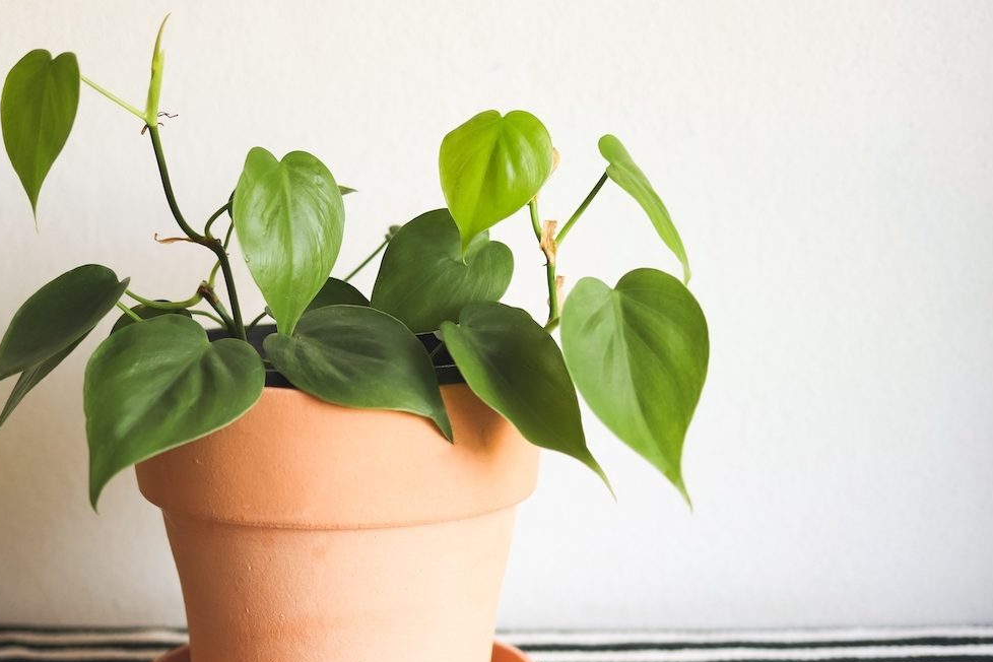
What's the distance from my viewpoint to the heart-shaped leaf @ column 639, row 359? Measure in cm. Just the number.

59.1

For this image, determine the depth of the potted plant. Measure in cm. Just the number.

60.3

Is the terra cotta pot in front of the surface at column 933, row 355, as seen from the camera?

yes

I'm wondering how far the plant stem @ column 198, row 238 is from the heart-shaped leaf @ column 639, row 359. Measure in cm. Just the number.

17.0

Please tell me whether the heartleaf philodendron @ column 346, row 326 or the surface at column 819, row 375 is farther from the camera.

surface at column 819, row 375

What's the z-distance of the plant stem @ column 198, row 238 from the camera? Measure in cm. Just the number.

61.8

